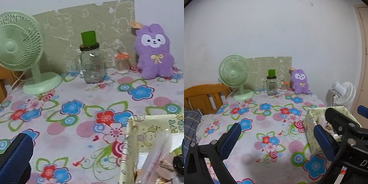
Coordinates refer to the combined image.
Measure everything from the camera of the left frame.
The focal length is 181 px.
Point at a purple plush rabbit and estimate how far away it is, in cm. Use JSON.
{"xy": [153, 51], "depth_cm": 62.3}
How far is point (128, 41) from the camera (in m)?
0.736
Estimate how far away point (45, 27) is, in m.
0.724
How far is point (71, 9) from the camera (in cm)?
68.8
